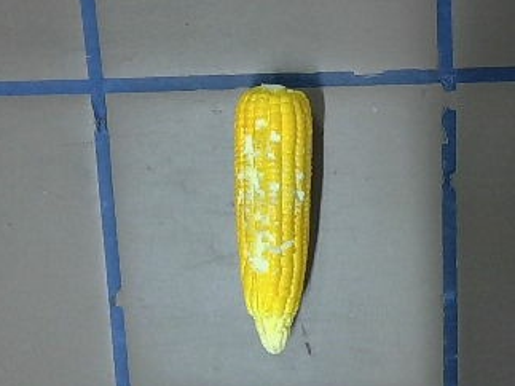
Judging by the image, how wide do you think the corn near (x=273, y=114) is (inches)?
1.8 inches
